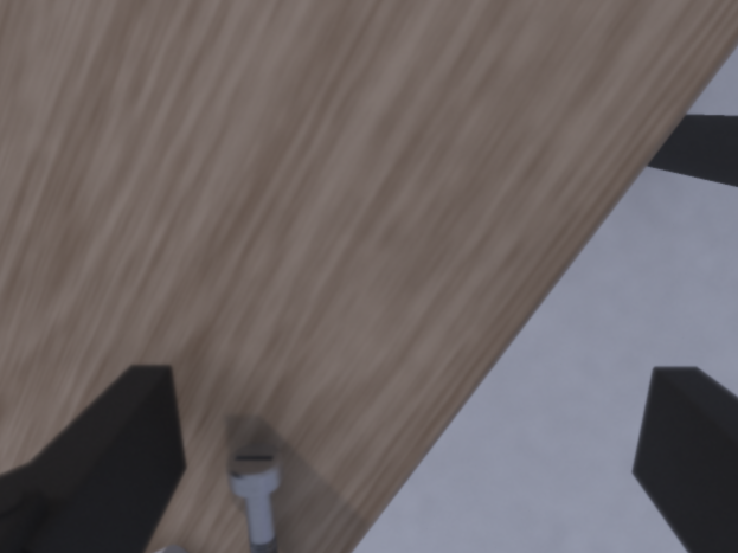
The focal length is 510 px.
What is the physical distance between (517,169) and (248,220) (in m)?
0.049

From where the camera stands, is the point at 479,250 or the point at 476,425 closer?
the point at 479,250

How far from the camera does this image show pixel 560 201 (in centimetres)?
9.1

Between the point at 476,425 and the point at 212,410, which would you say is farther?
the point at 476,425

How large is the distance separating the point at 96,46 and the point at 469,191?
0.223 ft

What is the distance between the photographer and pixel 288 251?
95mm

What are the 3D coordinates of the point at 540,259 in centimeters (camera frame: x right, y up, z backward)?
(3.2, 0.3, -9.5)

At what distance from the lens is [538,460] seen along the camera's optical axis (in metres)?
1.181

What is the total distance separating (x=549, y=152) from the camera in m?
0.089

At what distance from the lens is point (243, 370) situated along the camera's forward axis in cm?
10.3

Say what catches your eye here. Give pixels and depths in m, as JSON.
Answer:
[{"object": "bolt", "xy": [256, 483], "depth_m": 0.099}]

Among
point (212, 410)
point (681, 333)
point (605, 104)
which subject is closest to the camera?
point (605, 104)

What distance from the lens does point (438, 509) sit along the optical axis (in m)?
1.233

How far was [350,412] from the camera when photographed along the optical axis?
0.348 ft

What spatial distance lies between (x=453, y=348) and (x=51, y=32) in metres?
0.090

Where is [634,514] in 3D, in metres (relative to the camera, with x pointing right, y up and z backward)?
(0.627, -0.563, -1.224)

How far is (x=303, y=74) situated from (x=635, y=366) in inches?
46.82

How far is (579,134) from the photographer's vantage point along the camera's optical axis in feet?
0.288
